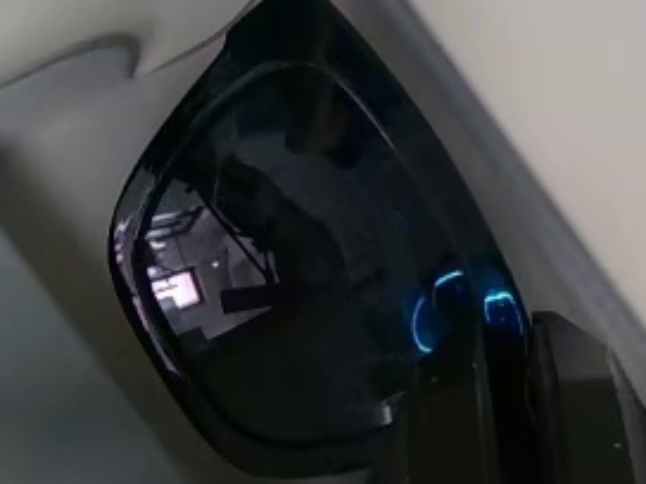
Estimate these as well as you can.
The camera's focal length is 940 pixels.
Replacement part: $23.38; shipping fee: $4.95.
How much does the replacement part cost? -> The replacement part costs $23.38.
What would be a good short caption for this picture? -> Glossy black object reflecting a room
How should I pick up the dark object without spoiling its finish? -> Hold it gently by its rim so you don't smudge or scratch the glossy surface.
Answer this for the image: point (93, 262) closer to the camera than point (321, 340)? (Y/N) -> N
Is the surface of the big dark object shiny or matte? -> It is shiny and glossy, with the room reflected in it.
